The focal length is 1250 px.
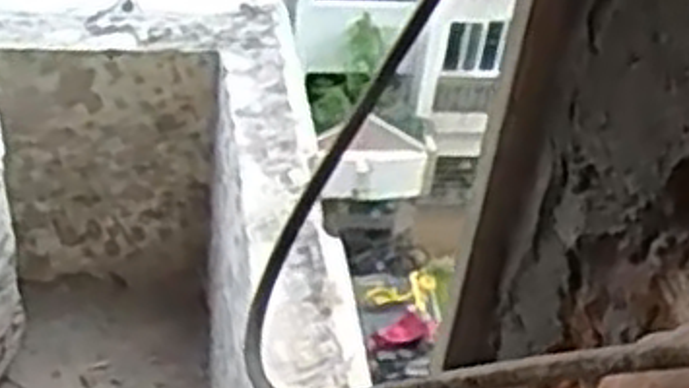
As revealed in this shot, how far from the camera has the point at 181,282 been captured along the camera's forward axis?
6.909 ft

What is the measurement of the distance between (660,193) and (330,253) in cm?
114.4

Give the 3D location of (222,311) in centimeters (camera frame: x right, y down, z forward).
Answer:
(-17.8, 17.1, 180.8)

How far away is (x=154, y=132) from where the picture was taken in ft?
6.598

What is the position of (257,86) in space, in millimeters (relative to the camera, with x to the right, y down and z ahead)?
(-133, -163, 1899)

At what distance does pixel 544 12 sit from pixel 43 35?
4.850 ft

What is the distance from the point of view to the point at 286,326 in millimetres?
1475

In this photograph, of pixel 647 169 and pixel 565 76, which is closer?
pixel 647 169

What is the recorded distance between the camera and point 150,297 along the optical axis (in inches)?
83.82

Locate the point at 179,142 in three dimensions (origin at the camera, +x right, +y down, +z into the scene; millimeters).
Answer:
(-270, -84, 2041)

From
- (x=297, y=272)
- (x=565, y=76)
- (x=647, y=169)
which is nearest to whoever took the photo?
(x=647, y=169)

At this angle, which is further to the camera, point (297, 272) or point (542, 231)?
point (297, 272)

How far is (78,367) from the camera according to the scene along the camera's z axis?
6.722 feet

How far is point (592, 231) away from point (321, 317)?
38.56 inches

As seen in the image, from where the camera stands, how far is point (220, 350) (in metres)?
1.817

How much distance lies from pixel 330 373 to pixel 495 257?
0.819 metres

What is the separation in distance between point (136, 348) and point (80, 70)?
48.0 centimetres

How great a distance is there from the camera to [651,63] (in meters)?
0.466

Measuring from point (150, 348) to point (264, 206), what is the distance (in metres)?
0.542

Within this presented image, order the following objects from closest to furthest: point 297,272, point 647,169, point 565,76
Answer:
point 647,169, point 565,76, point 297,272

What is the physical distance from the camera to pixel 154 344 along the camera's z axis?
2079 millimetres

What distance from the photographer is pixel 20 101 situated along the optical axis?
1923mm
